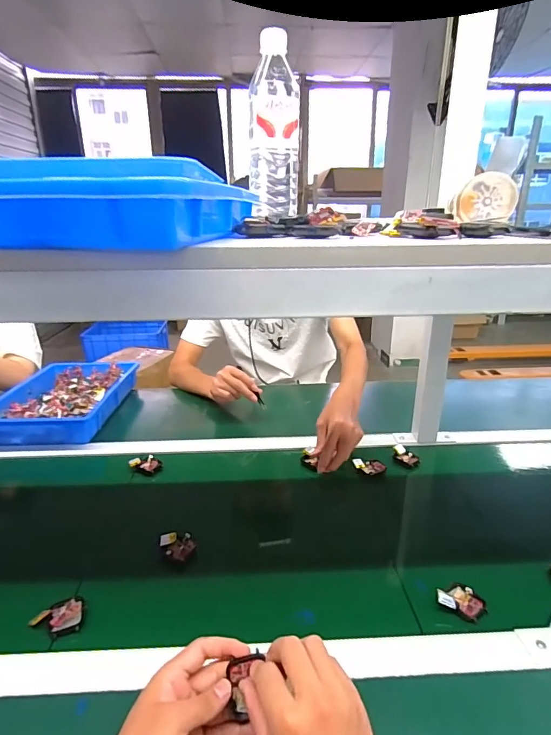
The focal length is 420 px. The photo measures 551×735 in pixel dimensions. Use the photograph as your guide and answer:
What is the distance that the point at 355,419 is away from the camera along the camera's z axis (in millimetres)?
766

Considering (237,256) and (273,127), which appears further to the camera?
(273,127)

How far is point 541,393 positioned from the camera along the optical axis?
3.908 ft

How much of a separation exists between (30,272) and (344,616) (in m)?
0.483

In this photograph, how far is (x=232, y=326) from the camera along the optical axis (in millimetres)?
1162

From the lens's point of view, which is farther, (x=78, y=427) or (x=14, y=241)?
(x=78, y=427)

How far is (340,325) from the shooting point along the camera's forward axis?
39.54 inches

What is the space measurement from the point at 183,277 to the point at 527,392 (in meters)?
1.222

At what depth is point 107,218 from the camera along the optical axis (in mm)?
271

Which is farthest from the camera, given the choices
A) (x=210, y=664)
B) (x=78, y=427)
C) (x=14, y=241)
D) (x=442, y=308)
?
(x=78, y=427)

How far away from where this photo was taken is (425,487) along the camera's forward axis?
34.55 inches

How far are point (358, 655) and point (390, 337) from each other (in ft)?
8.157

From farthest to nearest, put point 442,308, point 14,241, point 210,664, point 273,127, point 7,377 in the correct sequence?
point 7,377, point 273,127, point 210,664, point 442,308, point 14,241

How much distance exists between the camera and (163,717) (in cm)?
31.6

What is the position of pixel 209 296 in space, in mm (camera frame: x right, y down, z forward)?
(-51, -55, 324)

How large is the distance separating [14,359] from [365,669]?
1.031 metres

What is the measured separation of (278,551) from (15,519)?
2.518ft

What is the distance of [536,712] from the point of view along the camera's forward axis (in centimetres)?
38.4

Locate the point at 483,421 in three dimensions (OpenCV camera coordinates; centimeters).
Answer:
(67.1, 17.4, 134.5)

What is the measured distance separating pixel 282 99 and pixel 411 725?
665mm

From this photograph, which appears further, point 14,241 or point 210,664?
point 210,664

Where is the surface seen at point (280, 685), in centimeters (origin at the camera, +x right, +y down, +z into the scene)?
(0.4, 23.7, 31.1)

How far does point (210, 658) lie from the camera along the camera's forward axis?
369 mm
